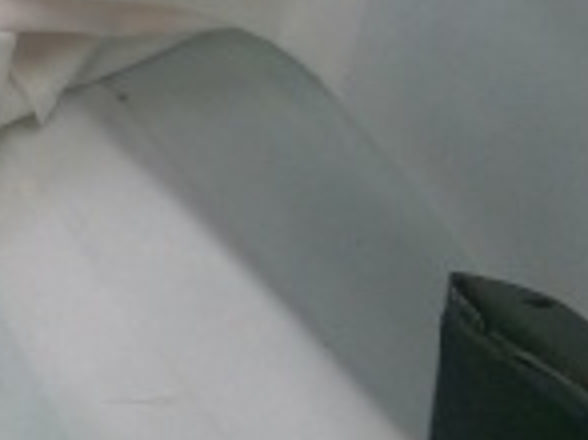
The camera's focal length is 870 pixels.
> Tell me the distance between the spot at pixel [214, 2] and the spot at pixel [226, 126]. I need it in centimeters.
3.8 cm
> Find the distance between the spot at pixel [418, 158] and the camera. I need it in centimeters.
22.3 cm
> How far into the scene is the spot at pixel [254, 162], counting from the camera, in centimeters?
25.3 cm
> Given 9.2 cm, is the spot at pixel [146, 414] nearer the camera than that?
no
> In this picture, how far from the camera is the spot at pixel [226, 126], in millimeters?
262 mm
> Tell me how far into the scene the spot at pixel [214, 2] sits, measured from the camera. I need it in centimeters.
24.1 cm
